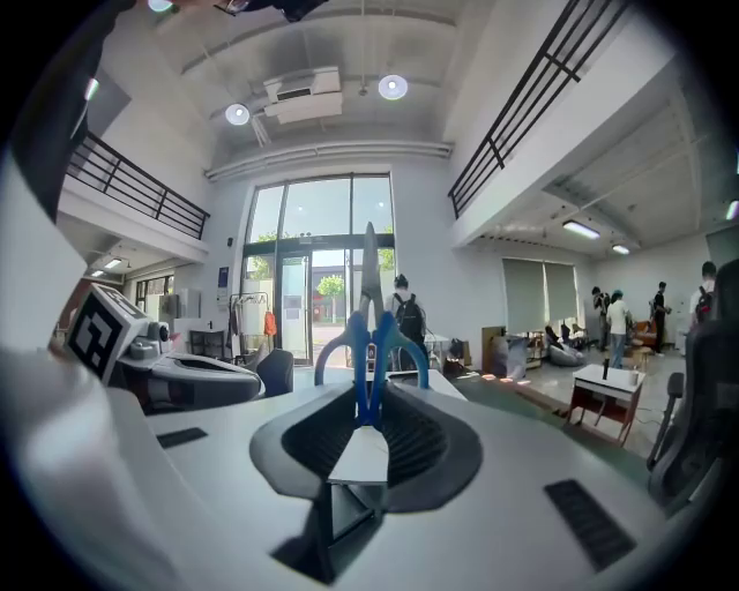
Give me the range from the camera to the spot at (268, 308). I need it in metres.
The camera is 3.43 metres from the spot at (268, 308).

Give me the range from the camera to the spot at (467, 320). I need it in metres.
The camera is 3.22 metres from the spot at (467, 320).

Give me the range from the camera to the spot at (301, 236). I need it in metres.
The camera is 3.57 metres from the spot at (301, 236).

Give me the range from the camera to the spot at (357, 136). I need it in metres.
The camera is 3.13 metres from the spot at (357, 136).

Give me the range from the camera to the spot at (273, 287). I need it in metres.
The camera is 3.48 metres from the spot at (273, 287).

